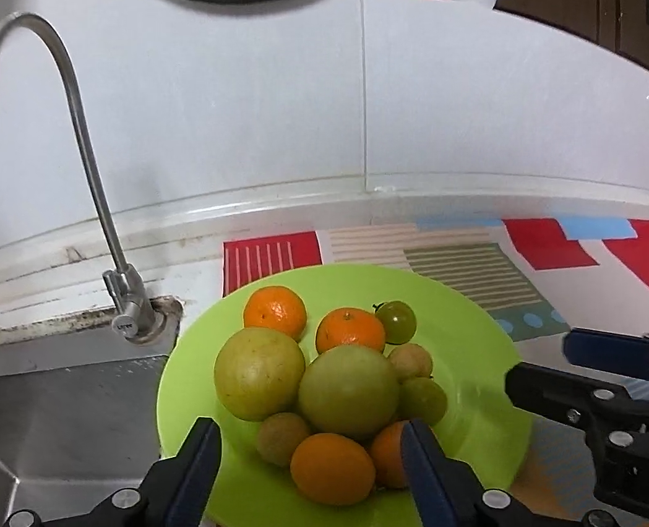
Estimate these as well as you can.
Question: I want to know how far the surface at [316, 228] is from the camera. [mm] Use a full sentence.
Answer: The camera sees the surface at [316, 228] at a depth of 373 mm.

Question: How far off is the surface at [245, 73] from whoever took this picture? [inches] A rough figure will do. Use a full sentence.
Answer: Seen from the camera, the surface at [245, 73] lies at a depth of 12 in.

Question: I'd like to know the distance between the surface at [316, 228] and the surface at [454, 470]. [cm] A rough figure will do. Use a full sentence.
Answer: The direct distance between the surface at [316, 228] and the surface at [454, 470] works out to 31 cm.

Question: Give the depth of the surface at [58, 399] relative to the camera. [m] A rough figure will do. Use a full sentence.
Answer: The distance from the camera to the surface at [58, 399] is 0.27 m.

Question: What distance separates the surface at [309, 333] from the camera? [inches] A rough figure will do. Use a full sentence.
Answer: The camera is separated from the surface at [309, 333] by 10 in.

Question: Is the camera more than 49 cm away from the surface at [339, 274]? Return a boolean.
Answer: false

